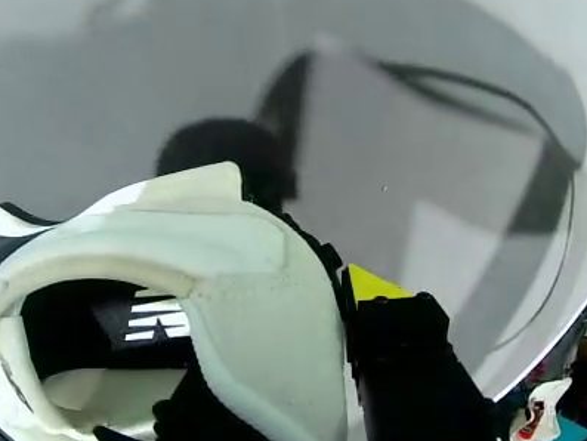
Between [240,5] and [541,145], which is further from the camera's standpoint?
[541,145]

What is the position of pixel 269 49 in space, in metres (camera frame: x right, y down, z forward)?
(-0.015, -0.096, 0.159)

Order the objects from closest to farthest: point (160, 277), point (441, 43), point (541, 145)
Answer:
1. point (160, 277)
2. point (441, 43)
3. point (541, 145)

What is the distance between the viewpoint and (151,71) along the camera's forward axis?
145 mm

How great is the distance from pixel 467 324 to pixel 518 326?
0.111 m

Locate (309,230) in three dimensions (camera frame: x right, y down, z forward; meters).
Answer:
(0.010, 0.006, 0.189)

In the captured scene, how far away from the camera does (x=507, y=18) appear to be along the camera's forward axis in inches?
7.82

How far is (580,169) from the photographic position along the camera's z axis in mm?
278

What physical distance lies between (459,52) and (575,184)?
265mm

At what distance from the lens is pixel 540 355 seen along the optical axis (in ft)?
1.128

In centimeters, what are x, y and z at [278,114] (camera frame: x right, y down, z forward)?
(-0.9, -5.9, 16.9)

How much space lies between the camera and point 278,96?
167 millimetres

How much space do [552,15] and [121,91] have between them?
1.460ft

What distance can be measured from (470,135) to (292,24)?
158mm

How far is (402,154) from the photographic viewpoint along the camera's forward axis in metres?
0.195

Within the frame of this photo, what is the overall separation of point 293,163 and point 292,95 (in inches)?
1.54

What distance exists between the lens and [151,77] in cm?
14.6

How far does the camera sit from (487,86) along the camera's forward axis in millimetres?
205

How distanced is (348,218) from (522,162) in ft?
0.622

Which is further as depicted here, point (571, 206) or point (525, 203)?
point (571, 206)

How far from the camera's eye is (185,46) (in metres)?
0.147

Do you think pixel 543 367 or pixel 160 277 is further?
pixel 543 367

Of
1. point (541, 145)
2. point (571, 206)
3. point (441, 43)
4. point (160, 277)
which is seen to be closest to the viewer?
point (160, 277)
